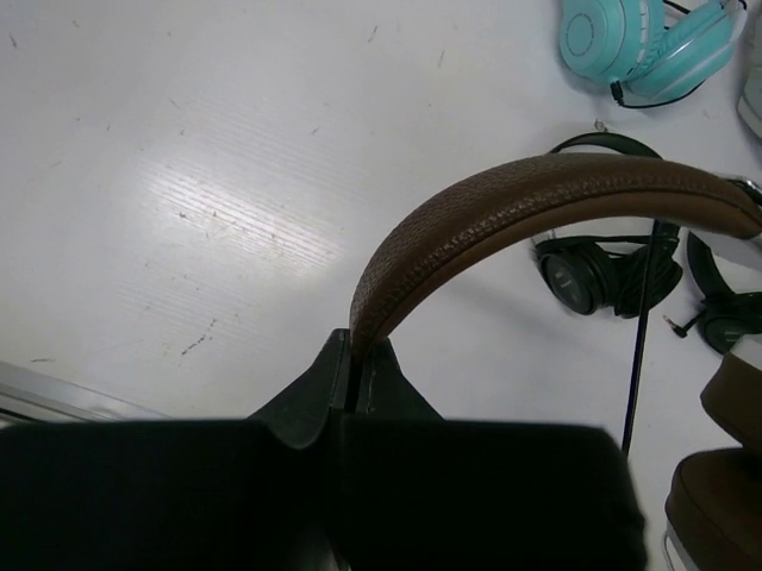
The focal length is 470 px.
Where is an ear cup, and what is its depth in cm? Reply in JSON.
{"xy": [694, 50], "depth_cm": 38.3}
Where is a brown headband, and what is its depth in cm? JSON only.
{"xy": [508, 202], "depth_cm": 10.6}
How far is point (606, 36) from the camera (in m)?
0.377
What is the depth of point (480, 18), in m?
0.425
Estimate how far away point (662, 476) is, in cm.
46.4
